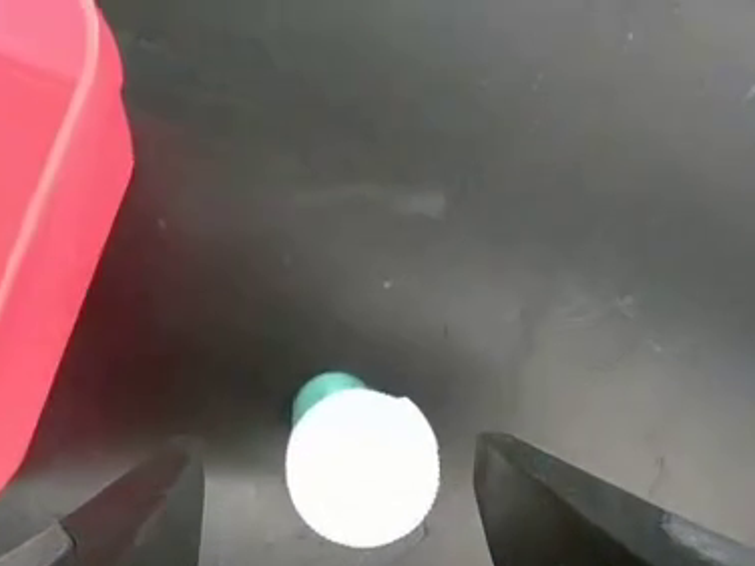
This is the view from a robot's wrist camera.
How far are the pincers' tips from the white cap @ (360, 466) (cm)? Number only.

0.6

